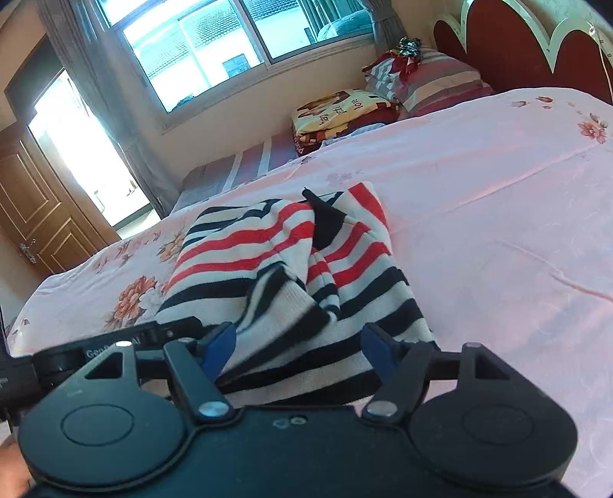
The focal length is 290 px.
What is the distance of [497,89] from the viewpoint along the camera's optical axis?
99.2 cm

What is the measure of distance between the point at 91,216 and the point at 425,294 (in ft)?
9.296

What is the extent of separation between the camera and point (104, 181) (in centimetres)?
298.1

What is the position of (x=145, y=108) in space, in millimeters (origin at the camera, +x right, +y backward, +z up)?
(-1108, -1592, 1083)

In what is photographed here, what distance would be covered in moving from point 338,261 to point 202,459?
0.233 meters

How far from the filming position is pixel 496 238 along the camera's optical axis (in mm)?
223

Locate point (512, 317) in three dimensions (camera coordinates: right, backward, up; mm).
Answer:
(160, -170, -43)

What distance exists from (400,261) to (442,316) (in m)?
0.071

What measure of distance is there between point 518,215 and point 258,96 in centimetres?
180.4

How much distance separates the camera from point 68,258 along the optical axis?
1.780m

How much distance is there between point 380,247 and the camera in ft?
0.790

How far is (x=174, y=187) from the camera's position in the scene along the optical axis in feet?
6.244

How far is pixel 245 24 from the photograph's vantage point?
1.342 m

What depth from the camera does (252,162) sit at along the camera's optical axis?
1.513 meters

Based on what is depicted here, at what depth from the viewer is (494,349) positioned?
16.2cm

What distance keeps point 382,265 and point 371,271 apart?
1.1 cm

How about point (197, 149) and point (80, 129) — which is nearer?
point (197, 149)

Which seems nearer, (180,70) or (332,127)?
(332,127)

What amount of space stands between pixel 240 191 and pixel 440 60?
46.64 inches

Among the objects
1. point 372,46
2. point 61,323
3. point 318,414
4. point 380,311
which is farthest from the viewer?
point 372,46

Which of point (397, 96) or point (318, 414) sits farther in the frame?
point (397, 96)

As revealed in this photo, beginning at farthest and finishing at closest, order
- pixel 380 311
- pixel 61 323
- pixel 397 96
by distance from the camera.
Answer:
pixel 397 96 → pixel 61 323 → pixel 380 311

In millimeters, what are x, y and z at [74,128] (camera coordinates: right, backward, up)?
(-2801, -2397, 1631)
